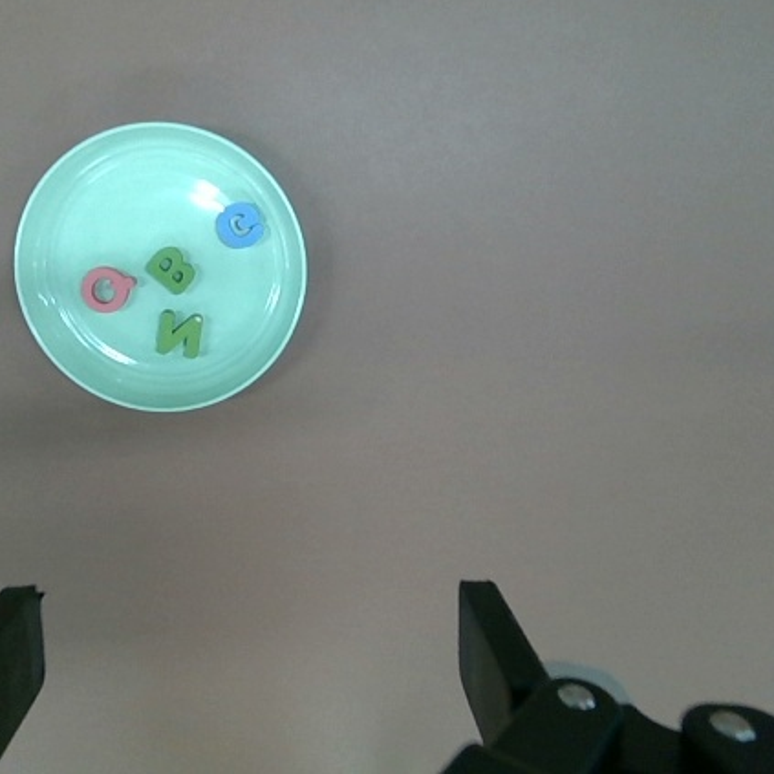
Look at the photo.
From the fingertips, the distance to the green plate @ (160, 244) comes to thirty-seven centimetres.
